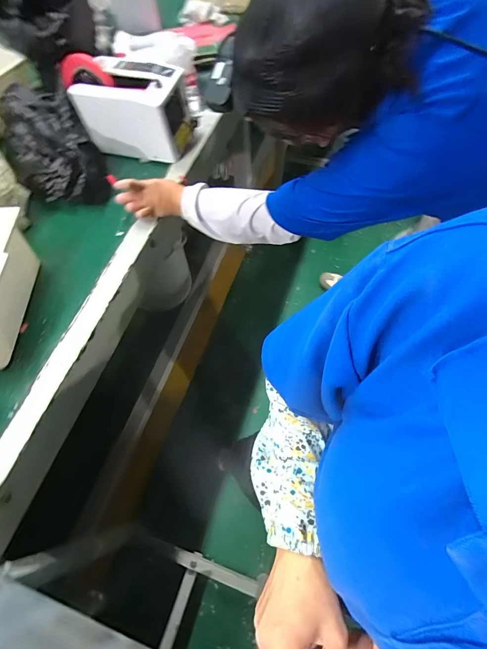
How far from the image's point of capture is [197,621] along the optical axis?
3.322ft

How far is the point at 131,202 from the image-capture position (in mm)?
672

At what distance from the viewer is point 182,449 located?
1250 millimetres

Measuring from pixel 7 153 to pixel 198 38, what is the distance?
0.708 m

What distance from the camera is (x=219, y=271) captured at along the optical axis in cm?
147.6

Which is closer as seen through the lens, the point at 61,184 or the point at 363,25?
the point at 363,25

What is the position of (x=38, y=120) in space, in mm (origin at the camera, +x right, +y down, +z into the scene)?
(-438, -435, 708)

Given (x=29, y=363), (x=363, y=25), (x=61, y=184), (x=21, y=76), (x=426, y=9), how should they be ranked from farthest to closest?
(x=21, y=76)
(x=61, y=184)
(x=29, y=363)
(x=426, y=9)
(x=363, y=25)

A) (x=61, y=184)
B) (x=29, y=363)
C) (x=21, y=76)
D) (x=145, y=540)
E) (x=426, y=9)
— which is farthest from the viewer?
(x=145, y=540)

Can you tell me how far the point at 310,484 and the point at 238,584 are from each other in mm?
868

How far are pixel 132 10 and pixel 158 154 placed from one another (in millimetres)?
673

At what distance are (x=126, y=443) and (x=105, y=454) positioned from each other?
76mm

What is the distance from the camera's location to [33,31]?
76.0 centimetres

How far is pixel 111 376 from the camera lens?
1.265 m

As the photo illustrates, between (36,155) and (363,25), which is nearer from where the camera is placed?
(363,25)

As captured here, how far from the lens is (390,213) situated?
543mm

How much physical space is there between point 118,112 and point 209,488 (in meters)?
1.194

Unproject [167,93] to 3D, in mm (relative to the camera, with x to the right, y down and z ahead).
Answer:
(-156, -477, 683)

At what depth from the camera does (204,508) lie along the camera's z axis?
1.209m

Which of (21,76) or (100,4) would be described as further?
(100,4)

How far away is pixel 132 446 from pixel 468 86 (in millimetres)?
1273

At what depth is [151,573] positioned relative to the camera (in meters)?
1.090

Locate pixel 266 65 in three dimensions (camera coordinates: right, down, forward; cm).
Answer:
(2.6, -30.2, 38.7)
